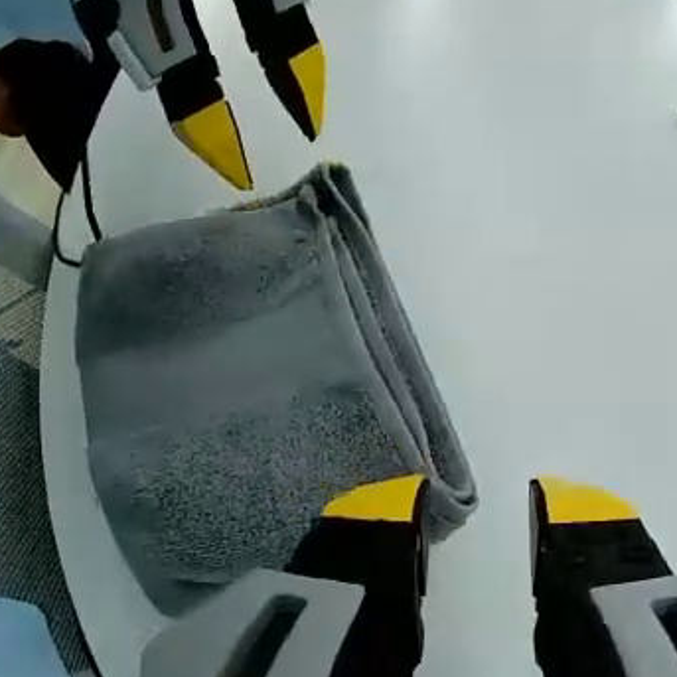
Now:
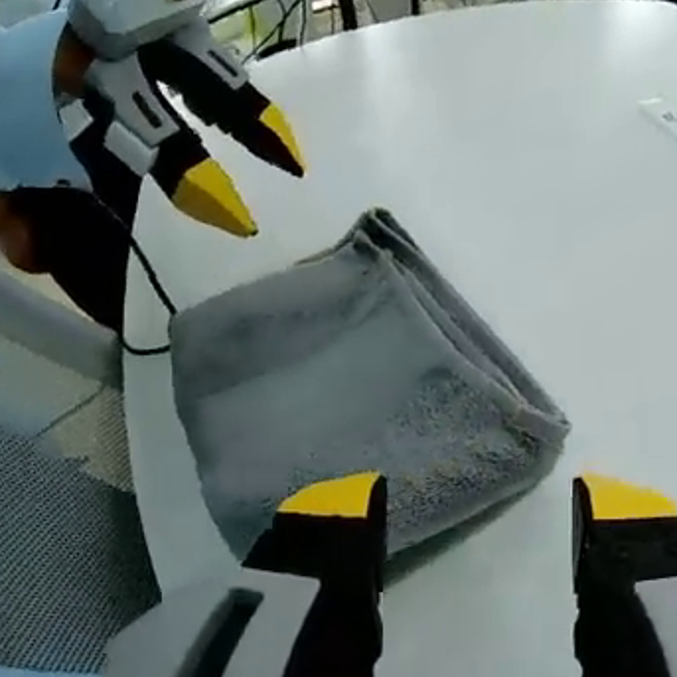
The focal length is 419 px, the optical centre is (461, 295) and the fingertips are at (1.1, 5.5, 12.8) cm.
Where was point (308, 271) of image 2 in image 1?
[241, 221]
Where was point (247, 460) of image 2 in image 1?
[132, 439]
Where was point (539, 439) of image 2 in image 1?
[436, 516]
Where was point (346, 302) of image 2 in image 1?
[268, 277]
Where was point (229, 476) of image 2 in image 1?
[114, 450]
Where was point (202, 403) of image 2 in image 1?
[100, 361]
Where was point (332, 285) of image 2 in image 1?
[261, 248]
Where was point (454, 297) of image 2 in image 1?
[392, 300]
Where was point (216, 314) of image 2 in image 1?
[135, 251]
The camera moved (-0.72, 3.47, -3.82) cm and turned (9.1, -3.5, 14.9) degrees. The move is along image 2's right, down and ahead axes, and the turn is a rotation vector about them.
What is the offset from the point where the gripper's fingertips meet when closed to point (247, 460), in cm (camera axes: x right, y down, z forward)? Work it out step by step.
Match in image 1: (132, 439)
Lens distortion: too large to triangulate
Depth by eye: about 16.8 cm
Right of the camera: about -10.1 cm
Down from the camera: about 7.9 cm
From the fingertips = (right, down, depth) - fingertips = (-10.1, 7.9, 16.8) - (1.1, 5.5, 12.8) = (-11.2, 2.4, 4.0) cm
Between the fingers? no
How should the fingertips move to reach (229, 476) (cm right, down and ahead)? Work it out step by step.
Match in image 1: (114, 450)
Lens distortion: too large to triangulate
Depth by eye: about 16.1 cm
Right of the camera: about -10.9 cm
Down from the camera: about 8.5 cm
From the fingertips = (right, down, depth) - fingertips = (-10.9, 8.5, 16.1) - (1.1, 5.5, 12.8) = (-12.0, 3.0, 3.3) cm
Between the fingers? no
